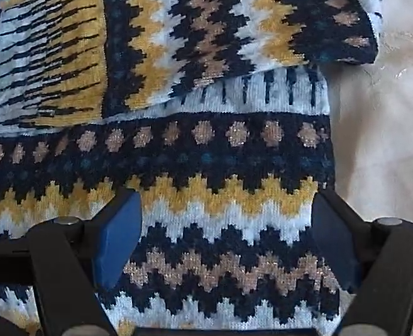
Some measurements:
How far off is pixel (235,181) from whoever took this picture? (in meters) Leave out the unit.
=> 0.229
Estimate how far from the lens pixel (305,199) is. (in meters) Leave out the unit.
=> 0.221
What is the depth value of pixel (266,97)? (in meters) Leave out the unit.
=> 0.236
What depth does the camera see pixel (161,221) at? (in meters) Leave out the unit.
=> 0.230
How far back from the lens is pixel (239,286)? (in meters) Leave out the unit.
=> 0.214
